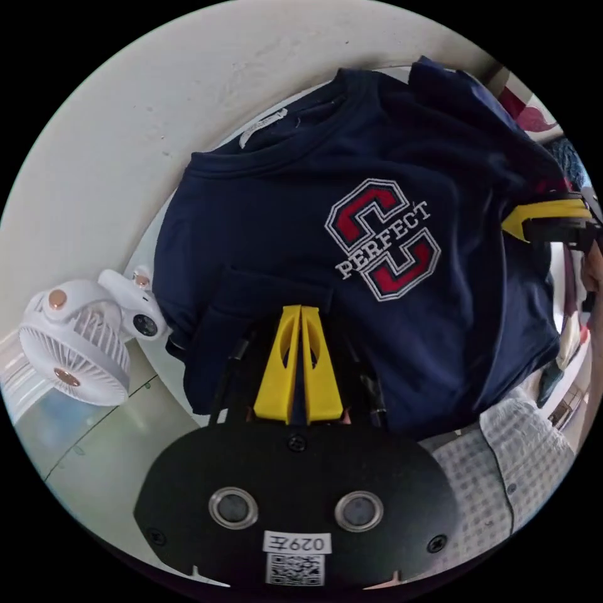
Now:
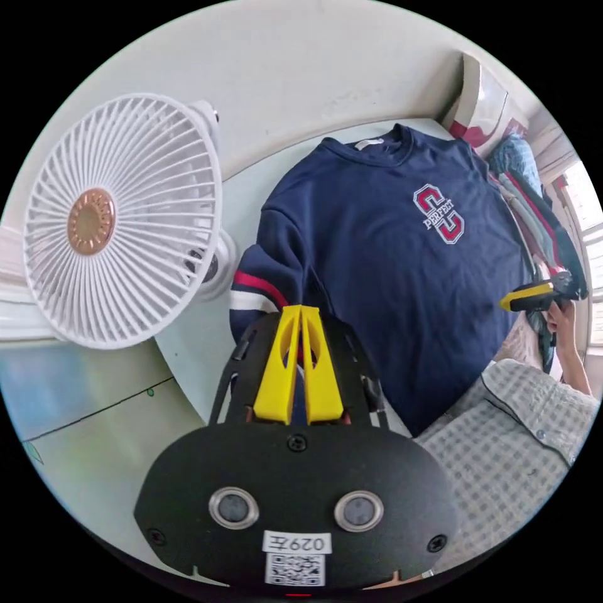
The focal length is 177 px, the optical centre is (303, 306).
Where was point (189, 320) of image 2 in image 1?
[154, 359]
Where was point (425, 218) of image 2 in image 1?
[342, 258]
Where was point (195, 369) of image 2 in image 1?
[168, 389]
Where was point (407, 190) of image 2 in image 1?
[314, 205]
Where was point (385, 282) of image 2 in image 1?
hidden
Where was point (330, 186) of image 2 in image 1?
[202, 235]
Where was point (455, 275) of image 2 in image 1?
[387, 348]
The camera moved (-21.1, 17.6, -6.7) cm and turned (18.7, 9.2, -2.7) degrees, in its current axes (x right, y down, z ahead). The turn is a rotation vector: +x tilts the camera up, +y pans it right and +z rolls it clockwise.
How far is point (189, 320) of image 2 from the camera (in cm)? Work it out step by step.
Match in image 1: (154, 359)
Lens distortion: too large to triangulate
Depth by eye: about 27.8 cm
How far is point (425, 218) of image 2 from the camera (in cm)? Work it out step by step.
Match in image 1: (342, 258)
Lens distortion: too large to triangulate
Depth by eye: about 25.8 cm
